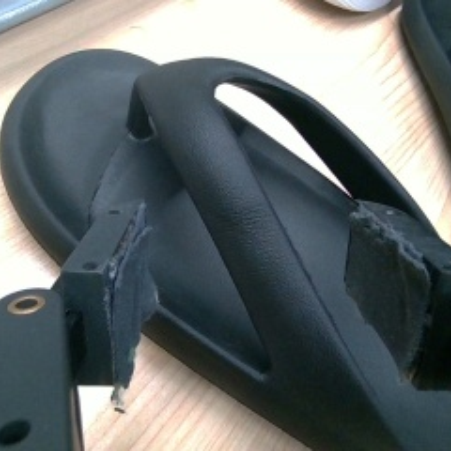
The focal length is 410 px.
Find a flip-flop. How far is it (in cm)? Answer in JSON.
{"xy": [121, 136], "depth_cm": 19.2}
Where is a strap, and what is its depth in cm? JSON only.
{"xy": [177, 115], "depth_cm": 15.0}
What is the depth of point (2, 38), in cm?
22.3
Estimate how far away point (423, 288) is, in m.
0.075
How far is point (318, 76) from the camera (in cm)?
26.9
